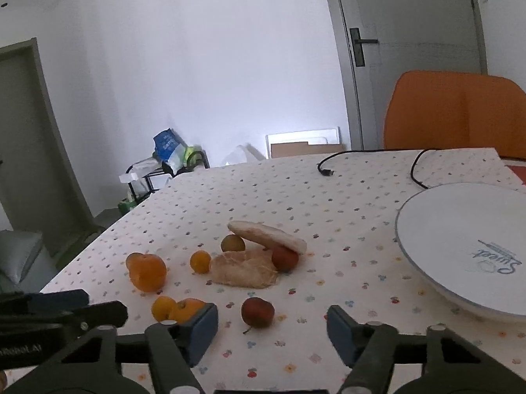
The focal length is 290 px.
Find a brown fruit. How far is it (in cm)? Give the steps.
Position in the image: (257, 312)
Edges: (241, 308), (273, 317)
Apparent span = √((273 - 241)² + (317 - 308)²) = 33 px
True span ≈ 2.5 cm
Distance from the camera = focal length × true span / apparent span = 290 × 2.5 / 33 = 22.0 cm
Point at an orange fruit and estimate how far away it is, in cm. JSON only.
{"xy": [148, 270], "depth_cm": 28.3}
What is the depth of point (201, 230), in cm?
39.2
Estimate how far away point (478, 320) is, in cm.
17.9
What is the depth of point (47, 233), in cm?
203.9
